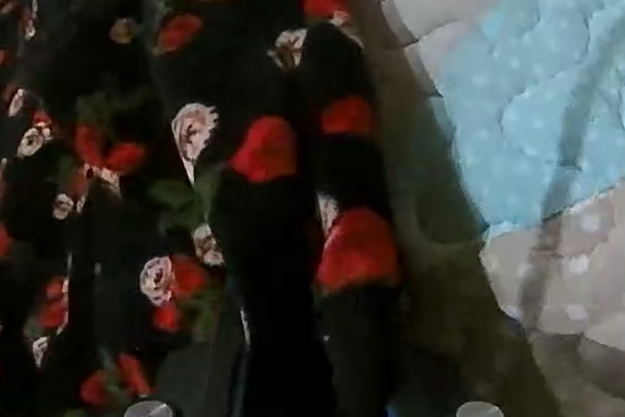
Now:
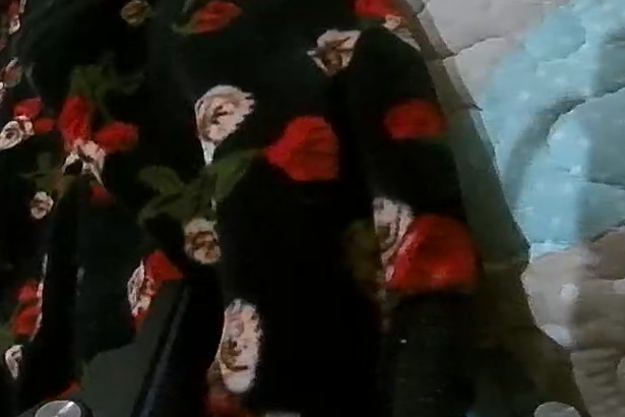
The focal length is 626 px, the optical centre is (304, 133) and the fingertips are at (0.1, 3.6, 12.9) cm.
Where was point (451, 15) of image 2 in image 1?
[413, 1]
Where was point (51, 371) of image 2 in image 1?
[77, 360]
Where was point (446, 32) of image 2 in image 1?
[409, 18]
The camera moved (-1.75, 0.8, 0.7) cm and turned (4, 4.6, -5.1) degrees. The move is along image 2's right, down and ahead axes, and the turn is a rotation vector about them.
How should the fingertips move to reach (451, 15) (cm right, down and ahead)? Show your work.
Match in image 1: (413, 1)
Lens distortion: small
Without the rotation = (413, 1) rotated by (-4, -4.6, 5.1) degrees = (370, 55)
Shift in x = 370 - 451 = -81 px
Pixels from centre = 370 - 304 = 66 px
Depth = (focal length * move right - pixels from centre * move ahead) / shift = (626 * (-1.75) - 66 * 0.7) / (-81) = (-1095.5 - 46.2) / (-81) = -1141.7 / (-81) = 14.1 cm
Right of the camera = (x - centre x) * depth / focal length = (451 - 304) * 14.1 / 626 = 3.3 cm
Down from the camera = (y - centre y) * depth / focal length = (15 - 133) * 14.1 / 626 = -2.7 cm
Offset = (right, down, depth) - fingertips = (3.3, -2.7, 14.1) - (0.1, 3.6, 12.9) = (3.2, -6.3, 1.2) cm
Between the fingers? no
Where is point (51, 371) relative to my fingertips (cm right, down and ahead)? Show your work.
Match in image 1: (77, 360)
Lens distortion: large, but it mostly cancels out here
Without the rotation = (77, 360) rotated by (-4, -4.6, 5.1) degrees = (-12, 395)
Shift in x = -12 - 51 = -63 px
Pixels from centre = -12 - 304 = -316 px
Depth = (focal length * move right - pixels from centre * move ahead) / shift = (626 * (-1.75) - (-316) * 0.7) / (-63) = (-1095.5 - (-221.2)) / (-63) = -874.3 / (-63) = 13.9 cm
Right of the camera: about -6.4 cm
Down from the camera: about 6.0 cm
Offset = (right, down, depth) - fingertips = (-6.4, 6.0, 13.9) - (0.1, 3.6, 12.9) = (-6.5, 2.4, 1.0) cm
Between the fingers? no
